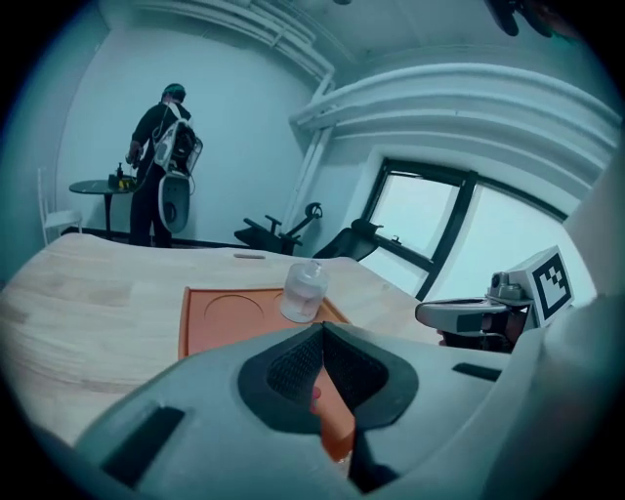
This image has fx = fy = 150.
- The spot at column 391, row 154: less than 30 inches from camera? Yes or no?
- no
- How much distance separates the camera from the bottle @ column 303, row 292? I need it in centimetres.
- about 19.6 centimetres
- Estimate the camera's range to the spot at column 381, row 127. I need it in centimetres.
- about 116.2 centimetres
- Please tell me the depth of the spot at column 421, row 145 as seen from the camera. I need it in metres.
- about 0.912 metres
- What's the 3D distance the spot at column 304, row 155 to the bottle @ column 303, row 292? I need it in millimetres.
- about 2211 millimetres
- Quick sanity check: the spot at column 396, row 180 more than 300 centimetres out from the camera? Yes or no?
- no
